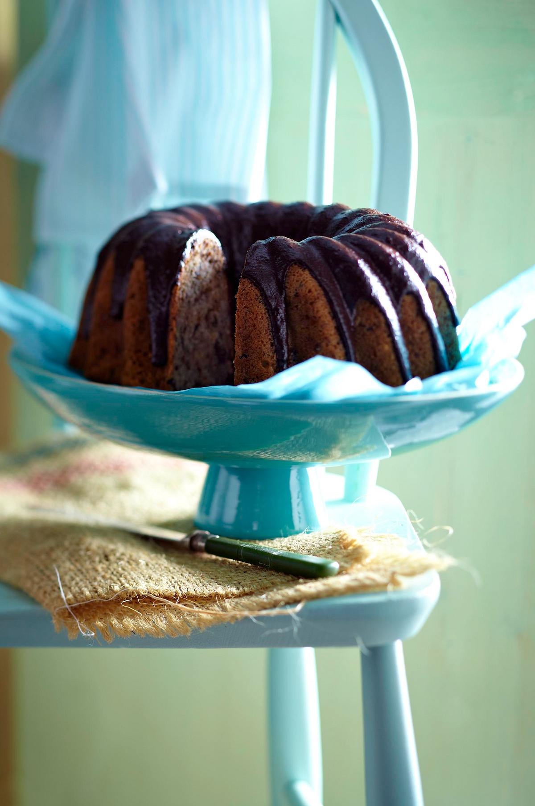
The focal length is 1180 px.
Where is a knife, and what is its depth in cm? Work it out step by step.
Pixel: (212, 545)
Edge pixels: (30, 506), (338, 572)
Apparent span = sqrt((338 - 30)^2 + (572 - 506)^2) = 315 px
Real span ≈ 20.5 cm
Distance from the camera = focal length * real span / apparent span = 1180 * 20.5 / 315 = 76.8 cm
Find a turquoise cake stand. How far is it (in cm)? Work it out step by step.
Pixel: (261, 440)
Edge pixels: (19, 375), (511, 392)
Apparent span = sqrt((511 - 19)^2 + (392 - 375)^2) = 492 px
Real span ≈ 31.3 cm
Distance from the camera = focal length * real span / apparent span = 1180 * 31.3 / 492 = 75.1 cm
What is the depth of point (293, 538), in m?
0.810
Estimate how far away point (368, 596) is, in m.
0.737
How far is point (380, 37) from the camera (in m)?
0.890
